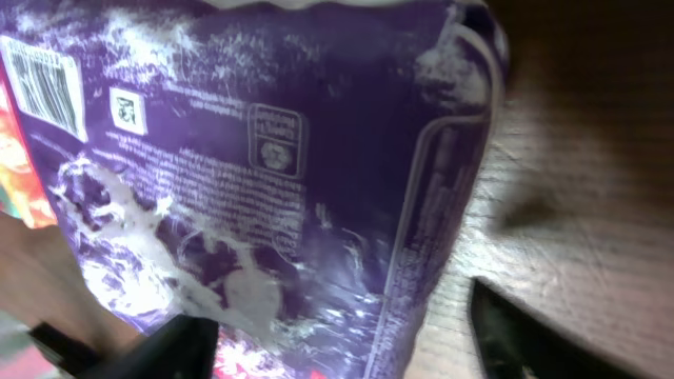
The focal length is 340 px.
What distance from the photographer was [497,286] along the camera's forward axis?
112 millimetres

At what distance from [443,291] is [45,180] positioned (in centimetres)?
12.9

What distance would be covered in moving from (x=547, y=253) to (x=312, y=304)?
0.241 feet

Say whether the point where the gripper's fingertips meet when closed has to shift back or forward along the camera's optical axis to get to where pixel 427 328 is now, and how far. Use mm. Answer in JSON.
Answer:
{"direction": "forward", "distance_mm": 41}

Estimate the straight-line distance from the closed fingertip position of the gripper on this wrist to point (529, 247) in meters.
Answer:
0.061

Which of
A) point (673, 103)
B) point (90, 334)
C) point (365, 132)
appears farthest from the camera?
point (90, 334)

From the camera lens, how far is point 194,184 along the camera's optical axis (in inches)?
2.57

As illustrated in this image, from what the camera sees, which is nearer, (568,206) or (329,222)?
(329,222)

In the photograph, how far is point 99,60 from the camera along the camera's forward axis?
6.5 cm

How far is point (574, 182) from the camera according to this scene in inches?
3.45

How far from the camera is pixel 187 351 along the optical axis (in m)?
0.067

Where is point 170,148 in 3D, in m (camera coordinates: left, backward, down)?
(0.031, -0.064, -0.007)

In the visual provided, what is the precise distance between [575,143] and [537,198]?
17 mm

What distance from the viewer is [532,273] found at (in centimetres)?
10.4

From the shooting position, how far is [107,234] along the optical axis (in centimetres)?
8.5

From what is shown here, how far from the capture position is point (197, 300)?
0.262 feet

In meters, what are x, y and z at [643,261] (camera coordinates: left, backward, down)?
(-0.081, -0.088, 0.019)

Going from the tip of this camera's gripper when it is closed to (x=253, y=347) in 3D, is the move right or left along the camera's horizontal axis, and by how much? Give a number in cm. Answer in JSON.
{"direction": "left", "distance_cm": 1.9}

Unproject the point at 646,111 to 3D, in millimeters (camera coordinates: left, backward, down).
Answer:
(-69, -75, -17)

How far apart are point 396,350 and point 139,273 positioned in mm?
65

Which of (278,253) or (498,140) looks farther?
(498,140)

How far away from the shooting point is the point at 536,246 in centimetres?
10.0

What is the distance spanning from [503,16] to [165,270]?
0.099 metres

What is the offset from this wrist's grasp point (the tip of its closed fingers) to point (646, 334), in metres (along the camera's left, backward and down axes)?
(-0.088, -0.001, 0.007)

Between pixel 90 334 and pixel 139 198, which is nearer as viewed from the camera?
pixel 139 198

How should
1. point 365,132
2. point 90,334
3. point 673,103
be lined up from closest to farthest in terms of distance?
point 365,132
point 673,103
point 90,334

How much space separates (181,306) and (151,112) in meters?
0.048
